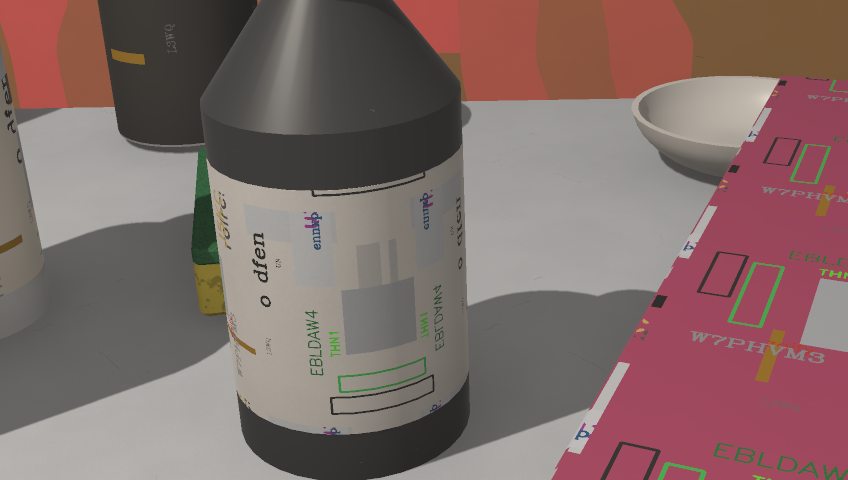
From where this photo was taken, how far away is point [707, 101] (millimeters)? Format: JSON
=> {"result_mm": 536}
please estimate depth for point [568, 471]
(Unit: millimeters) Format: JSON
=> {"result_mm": 212}
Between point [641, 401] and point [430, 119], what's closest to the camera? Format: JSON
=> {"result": "point [641, 401]"}
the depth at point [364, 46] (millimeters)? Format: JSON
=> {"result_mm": 272}
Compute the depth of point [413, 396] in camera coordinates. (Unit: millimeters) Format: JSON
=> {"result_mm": 302}
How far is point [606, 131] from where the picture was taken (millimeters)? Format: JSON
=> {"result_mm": 547}
